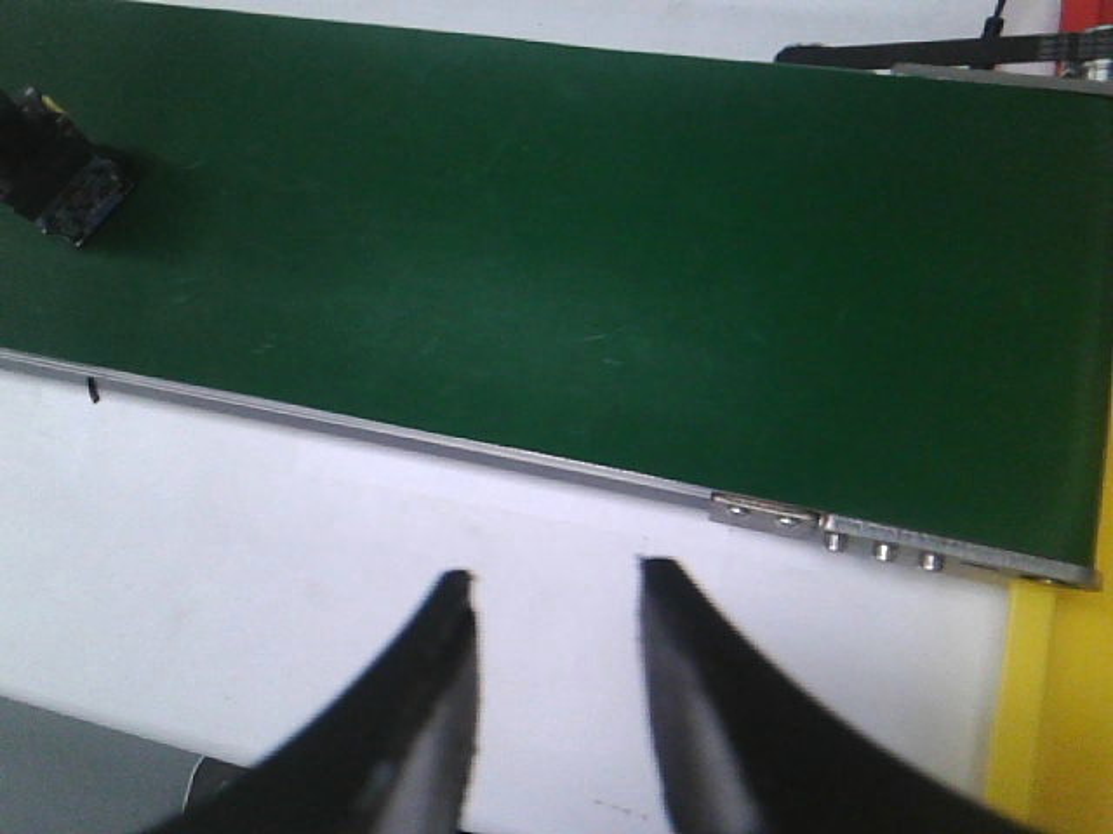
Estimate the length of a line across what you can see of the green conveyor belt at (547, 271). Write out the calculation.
Physical span ≈ 14.5 cm
Edges: (531, 448), (569, 49)
Span in the image = √((569 - 531)² + (448 - 49)²) = 401 px
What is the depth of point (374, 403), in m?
0.294
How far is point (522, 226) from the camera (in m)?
0.299
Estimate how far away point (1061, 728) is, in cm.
29.6
